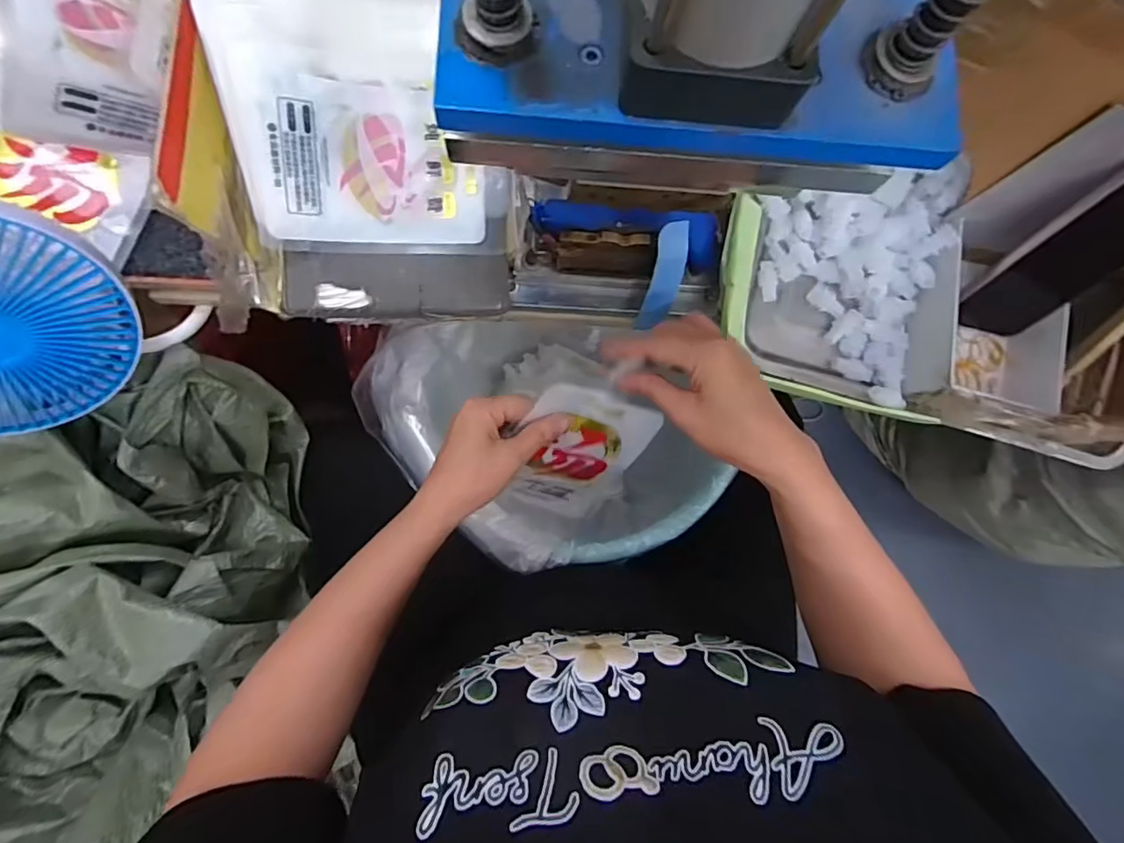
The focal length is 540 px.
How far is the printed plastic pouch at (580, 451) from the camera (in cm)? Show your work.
Edge pixels: (615, 390), (536, 498)
Physical size ≈ 11.6 cm
Size in pixels = √((615 − 536)² + (498 − 390)²) = 134 px
Depth = focal length × physical size / size in pixels = 540 × 11.6 / 134 = 46.7 cm
